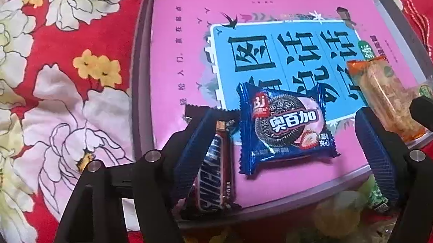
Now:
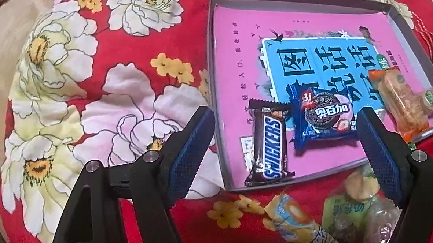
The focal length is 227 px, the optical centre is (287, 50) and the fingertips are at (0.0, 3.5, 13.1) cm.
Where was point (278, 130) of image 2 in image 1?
[218, 148]
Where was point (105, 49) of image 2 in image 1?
[38, 48]
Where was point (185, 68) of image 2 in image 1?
[111, 67]
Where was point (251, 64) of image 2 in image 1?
[194, 58]
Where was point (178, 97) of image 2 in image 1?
[102, 103]
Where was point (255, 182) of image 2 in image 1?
[192, 214]
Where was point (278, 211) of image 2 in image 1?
out of view
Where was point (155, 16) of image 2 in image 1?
[88, 5]
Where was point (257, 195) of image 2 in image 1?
[193, 232]
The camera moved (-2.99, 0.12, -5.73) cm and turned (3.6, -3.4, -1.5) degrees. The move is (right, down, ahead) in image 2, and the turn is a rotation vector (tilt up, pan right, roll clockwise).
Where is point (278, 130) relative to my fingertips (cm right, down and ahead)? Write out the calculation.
In image 1: (218, 148)
Lens distortion: too large to triangulate
Depth by eye ≈ 18.6 cm
Right of the camera ≈ -0.8 cm
Down from the camera ≈ 6.9 cm
Offset = (right, down, depth) - fingertips = (-0.8, 6.9, 18.6) - (0.0, 3.5, 13.1) = (-0.8, 3.4, 5.5) cm
Is that point where the fingertips would close? no
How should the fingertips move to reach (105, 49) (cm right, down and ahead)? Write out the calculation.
In image 1: (38, 48)
Lens distortion: too large to triangulate
Depth by eye ≈ 17.5 cm
Right of the camera ≈ -18.6 cm
Down from the camera ≈ -0.1 cm
Offset = (right, down, depth) - fingertips = (-18.6, -0.1, 17.5) - (0.0, 3.5, 13.1) = (-18.6, -3.6, 4.4) cm
Is that point where the fingertips would close? no
